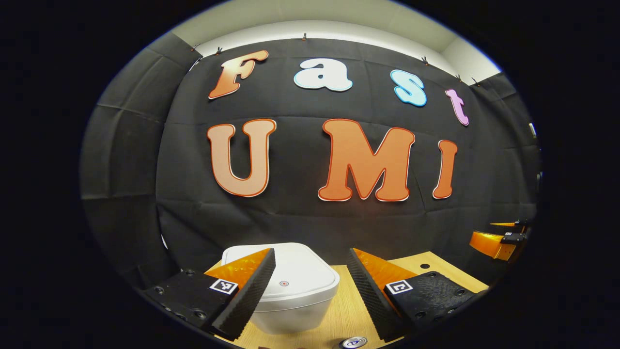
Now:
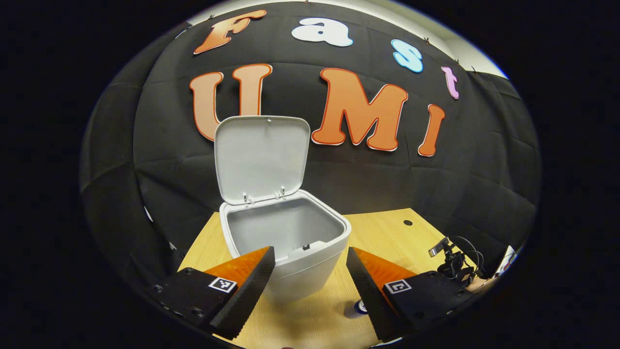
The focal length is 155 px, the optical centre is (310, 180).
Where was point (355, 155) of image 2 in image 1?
[365, 208]
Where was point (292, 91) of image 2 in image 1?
[298, 148]
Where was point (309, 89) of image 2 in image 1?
[313, 144]
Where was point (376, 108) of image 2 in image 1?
[382, 158]
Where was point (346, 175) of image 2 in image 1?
[357, 228]
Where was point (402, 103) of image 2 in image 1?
[409, 147]
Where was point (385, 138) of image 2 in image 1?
[395, 188]
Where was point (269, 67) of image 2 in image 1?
[273, 123]
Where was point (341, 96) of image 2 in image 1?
[344, 149]
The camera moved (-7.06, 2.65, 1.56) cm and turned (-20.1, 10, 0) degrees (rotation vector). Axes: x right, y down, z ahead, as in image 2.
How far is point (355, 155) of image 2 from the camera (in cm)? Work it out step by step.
In image 1: (365, 208)
Lens distortion: small
With the camera's turn undone = (365, 208) rotated by (20.1, -10, 0) degrees = (336, 153)
Disparity in x = 336 - 355 = -19 px
Pixels from centre = 336 - 310 = 26 px
Depth = (focal length * move right - pixels from centre * move ahead) / disparity = (155 * (-7.06) - 26 * 1.56) / (-19) = (-1094.3 - 40.56) / (-19) = -1134.86 / (-19) = 59.7 cm
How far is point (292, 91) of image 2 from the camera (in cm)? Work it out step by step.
In image 1: (298, 148)
Lens distortion: too large to triangulate
Estimated depth: about 41.8 cm
